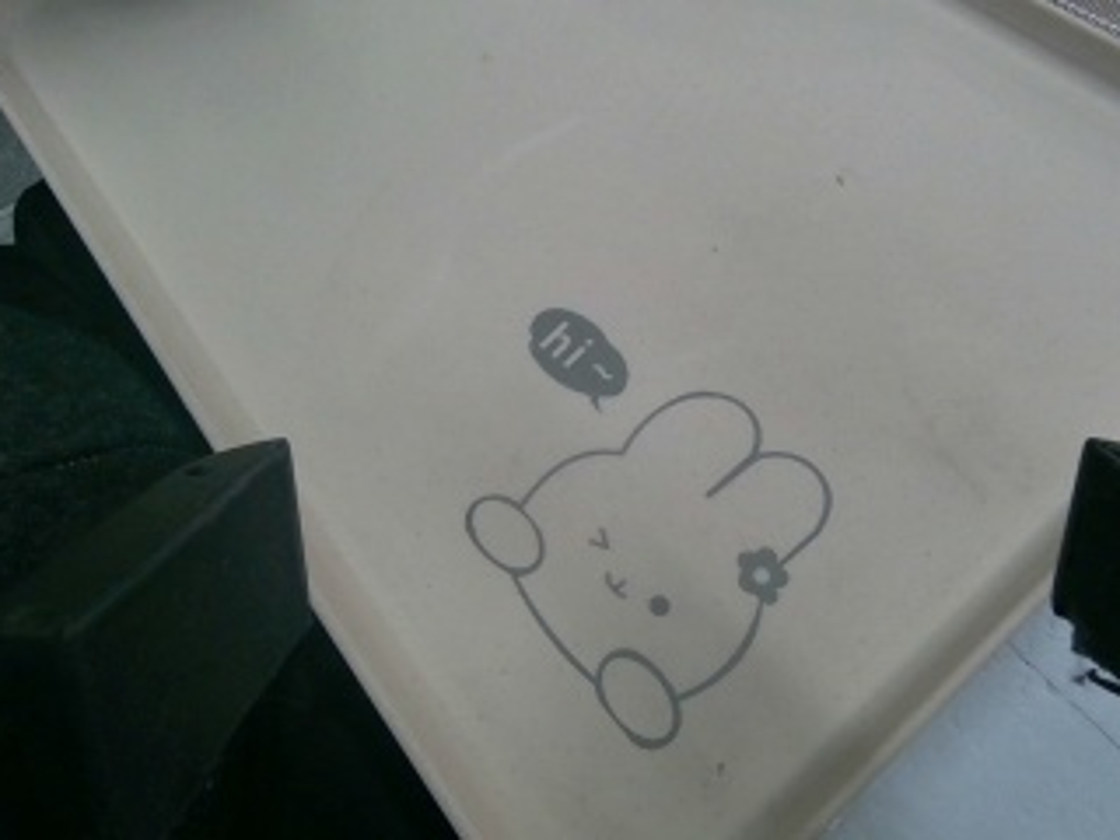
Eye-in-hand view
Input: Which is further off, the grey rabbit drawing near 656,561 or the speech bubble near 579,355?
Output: Farther: the speech bubble
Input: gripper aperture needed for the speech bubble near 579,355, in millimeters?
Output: Approximately 18mm.
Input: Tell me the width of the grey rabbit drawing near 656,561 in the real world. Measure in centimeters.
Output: The grey rabbit drawing near 656,561: about 7.0cm.
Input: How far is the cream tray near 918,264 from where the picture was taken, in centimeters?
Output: Roughly 20.3cm from the viewpoint.
